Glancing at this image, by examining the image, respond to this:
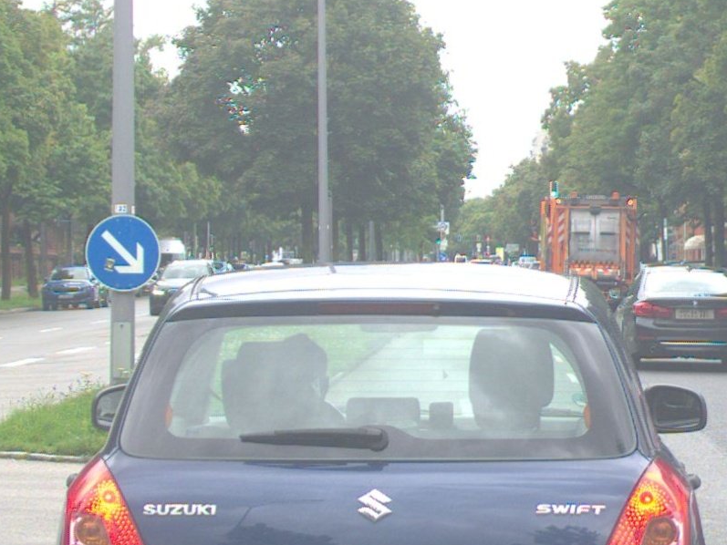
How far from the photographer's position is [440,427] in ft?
24.5

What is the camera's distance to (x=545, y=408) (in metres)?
7.31

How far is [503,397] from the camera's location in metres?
7.43

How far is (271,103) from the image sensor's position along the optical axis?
74.6 m

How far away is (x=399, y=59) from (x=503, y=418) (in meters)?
67.0

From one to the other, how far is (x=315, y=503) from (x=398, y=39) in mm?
67688

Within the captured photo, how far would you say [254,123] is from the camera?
7564 cm

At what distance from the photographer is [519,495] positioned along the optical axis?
7.21 meters

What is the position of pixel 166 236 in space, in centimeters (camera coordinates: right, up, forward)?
(-154, 28, 2456)

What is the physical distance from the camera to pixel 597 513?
721 centimetres

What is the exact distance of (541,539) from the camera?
23.5 feet

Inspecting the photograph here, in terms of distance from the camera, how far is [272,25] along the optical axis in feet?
247

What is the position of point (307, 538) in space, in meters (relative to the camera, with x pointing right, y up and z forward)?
(-0.13, -0.61, 7.19)

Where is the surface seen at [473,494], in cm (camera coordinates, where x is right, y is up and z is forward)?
(25, -51, 719)
